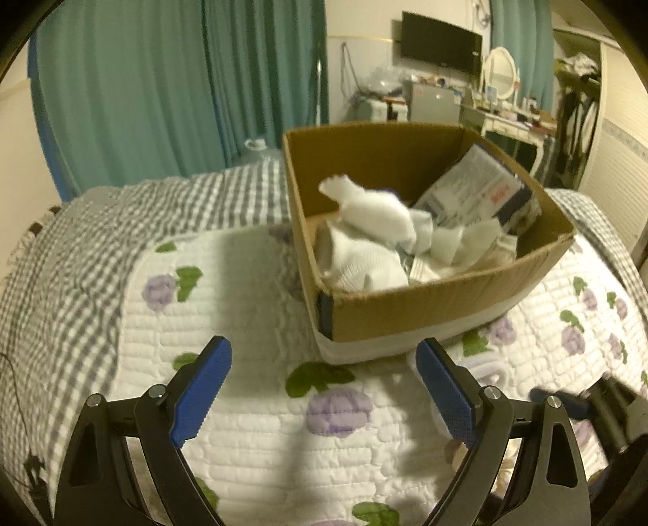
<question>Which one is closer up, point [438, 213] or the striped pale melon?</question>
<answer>I don't see the striped pale melon anywhere in the frame.</answer>
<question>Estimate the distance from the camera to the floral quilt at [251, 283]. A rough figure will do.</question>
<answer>9 in from the camera.</answer>
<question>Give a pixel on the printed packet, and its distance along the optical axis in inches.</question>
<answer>[474, 190], 7 in</answer>
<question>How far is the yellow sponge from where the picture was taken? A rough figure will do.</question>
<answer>I can't answer that: there isn't a yellow sponge in the photo.</answer>
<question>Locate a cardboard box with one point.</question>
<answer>[446, 300]</answer>
